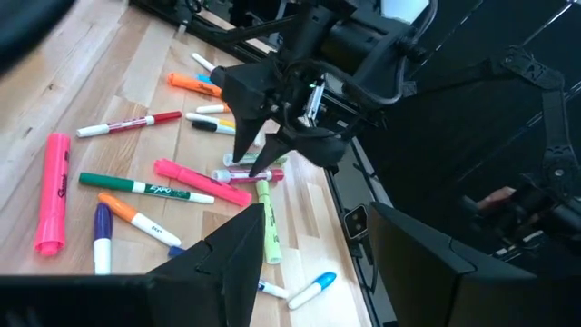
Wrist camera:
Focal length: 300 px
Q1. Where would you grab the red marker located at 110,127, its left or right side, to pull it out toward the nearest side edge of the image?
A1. Left

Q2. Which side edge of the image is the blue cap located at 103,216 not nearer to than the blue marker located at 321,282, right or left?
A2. Right

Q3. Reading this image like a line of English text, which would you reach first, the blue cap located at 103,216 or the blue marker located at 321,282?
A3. The blue cap

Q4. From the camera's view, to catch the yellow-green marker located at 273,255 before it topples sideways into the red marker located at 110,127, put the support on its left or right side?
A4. Left

